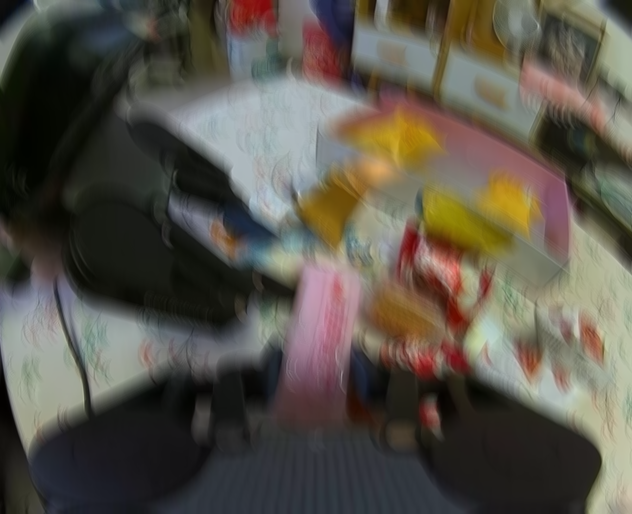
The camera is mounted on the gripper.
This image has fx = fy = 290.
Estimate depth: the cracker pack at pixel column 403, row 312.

156 mm

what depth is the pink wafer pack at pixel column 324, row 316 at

139 mm

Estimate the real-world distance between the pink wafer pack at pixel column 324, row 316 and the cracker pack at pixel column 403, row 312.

47 mm

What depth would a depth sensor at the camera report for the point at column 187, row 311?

110 mm

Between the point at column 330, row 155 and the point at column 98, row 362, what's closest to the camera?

the point at column 98, row 362

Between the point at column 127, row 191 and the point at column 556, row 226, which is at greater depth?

the point at column 556, row 226

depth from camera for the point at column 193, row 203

168 mm

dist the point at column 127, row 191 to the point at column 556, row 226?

351 mm

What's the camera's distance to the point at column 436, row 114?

326 mm

